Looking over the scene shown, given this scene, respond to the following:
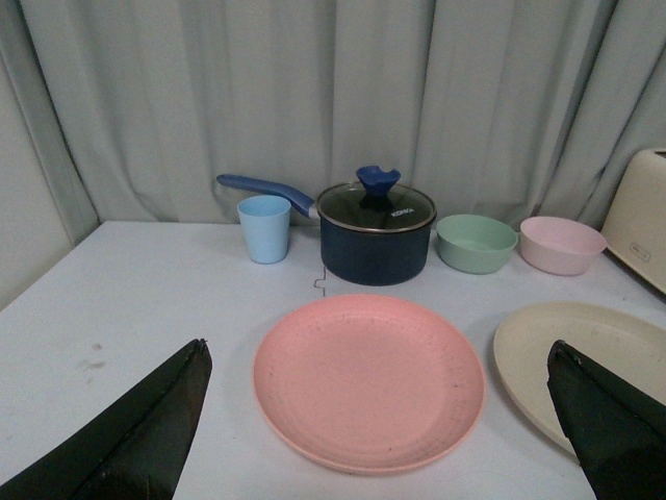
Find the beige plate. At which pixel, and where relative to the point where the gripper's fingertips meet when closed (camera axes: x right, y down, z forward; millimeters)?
(610,339), offset (313, 75, 376)

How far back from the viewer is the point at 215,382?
43.0cm

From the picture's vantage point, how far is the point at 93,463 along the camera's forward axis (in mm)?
63

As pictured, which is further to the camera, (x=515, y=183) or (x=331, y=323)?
(x=515, y=183)

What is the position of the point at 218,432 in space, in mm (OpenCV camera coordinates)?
(-106, 162, 379)

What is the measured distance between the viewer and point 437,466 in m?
0.357

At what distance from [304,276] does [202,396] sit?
0.502m

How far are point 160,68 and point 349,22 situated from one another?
258mm

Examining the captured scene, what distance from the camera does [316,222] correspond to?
710 millimetres

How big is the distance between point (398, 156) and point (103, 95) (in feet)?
1.429

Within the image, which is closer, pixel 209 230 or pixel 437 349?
pixel 437 349

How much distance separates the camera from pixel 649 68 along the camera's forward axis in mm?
548

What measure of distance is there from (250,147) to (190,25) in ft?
0.567

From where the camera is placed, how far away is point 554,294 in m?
0.570

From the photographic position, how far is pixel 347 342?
0.475 metres

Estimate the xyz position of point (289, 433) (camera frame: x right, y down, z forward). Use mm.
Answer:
(-38, 155, 361)

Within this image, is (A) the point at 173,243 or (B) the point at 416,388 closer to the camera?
(B) the point at 416,388

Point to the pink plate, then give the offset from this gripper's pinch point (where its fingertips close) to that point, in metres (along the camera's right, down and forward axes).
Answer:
(368, 380), offset (0.028, 0.107, 0.327)

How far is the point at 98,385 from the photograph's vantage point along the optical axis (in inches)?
16.68
